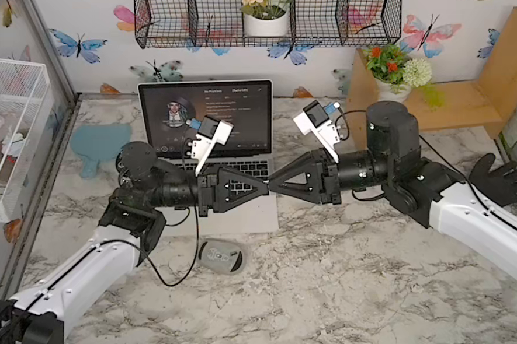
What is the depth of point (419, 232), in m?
0.973
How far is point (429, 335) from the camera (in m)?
0.838
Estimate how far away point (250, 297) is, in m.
0.879
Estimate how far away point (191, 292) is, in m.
0.885
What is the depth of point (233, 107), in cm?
102.2
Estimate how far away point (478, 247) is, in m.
0.535
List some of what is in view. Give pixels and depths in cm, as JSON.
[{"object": "white pot with beige flowers", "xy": [264, 6], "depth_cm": 91.0}, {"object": "green artificial plant with flowers", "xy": [388, 63], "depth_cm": 97.4}]
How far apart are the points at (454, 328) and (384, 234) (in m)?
0.222
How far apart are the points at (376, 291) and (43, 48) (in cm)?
96.4
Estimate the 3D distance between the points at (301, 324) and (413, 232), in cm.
32.4
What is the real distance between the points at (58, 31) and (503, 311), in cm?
118.6
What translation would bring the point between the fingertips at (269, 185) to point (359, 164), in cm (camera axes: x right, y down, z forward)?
13.2, -3.5, -2.8
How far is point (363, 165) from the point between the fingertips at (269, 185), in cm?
14.4
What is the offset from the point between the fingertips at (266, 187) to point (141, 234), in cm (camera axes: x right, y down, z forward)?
-17.3, 5.6, -8.0
